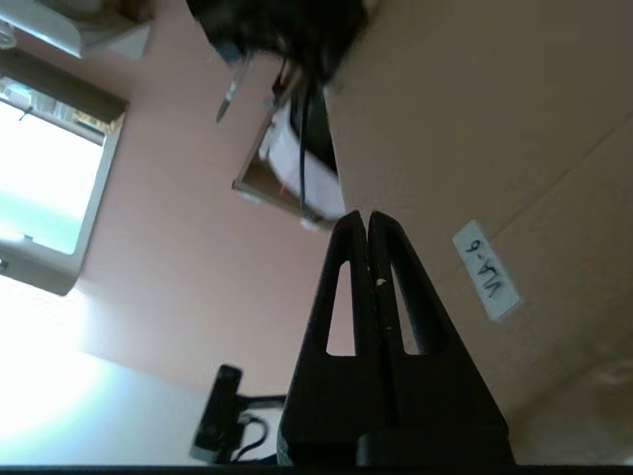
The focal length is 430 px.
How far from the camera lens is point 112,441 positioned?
2.040 m

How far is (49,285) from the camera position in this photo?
1.654 m

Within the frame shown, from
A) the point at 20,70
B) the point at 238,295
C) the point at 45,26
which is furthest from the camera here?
the point at 238,295

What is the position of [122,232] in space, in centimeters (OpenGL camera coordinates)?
(-71.4, 1.8, -159.4)

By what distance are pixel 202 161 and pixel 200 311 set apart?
0.656m

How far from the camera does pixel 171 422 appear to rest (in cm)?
204.5

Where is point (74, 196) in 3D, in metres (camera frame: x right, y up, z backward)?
(-0.854, 0.146, -1.523)

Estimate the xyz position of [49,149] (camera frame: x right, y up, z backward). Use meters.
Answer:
(-0.888, 0.293, -1.437)

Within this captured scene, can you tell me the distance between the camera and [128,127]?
1399mm

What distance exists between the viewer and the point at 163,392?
1.982m

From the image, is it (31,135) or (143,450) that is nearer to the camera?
(31,135)

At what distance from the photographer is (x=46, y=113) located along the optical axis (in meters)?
1.344

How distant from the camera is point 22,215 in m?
1.559

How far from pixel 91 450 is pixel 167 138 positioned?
1.583 m

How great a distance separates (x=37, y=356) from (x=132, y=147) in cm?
107.5

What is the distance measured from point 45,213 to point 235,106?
0.814 m

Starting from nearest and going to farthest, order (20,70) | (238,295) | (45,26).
(45,26) < (20,70) < (238,295)

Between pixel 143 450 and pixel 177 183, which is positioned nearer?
pixel 177 183

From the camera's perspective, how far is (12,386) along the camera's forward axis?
1.877m

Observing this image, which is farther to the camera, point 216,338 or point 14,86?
point 216,338

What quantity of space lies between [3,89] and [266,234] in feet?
3.002

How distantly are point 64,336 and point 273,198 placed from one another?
3.732 ft

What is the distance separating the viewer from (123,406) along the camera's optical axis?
6.490 ft
